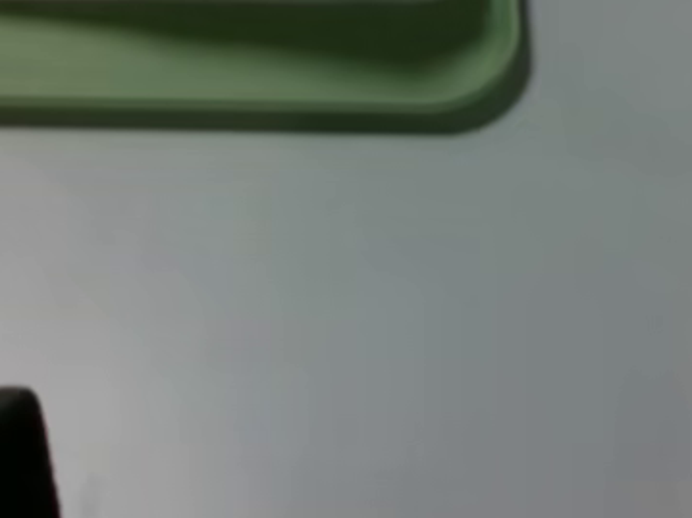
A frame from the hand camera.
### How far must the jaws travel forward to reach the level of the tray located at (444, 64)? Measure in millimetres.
307 mm

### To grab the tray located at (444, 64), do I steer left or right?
left

